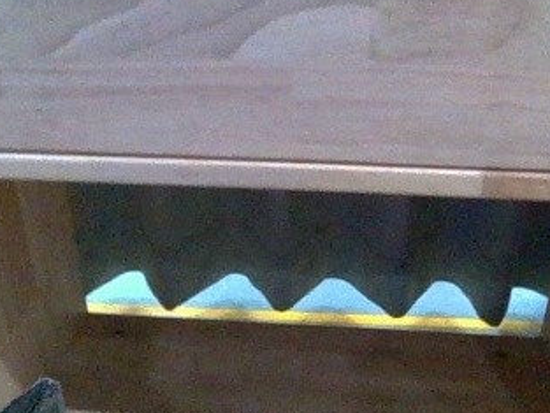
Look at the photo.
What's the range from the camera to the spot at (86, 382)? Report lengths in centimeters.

About 78.0 cm.

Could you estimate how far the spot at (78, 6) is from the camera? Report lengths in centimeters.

About 39.3 cm.

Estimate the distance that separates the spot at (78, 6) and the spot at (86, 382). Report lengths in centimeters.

About 50.6 cm.

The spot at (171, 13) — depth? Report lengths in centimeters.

About 38.8 cm.

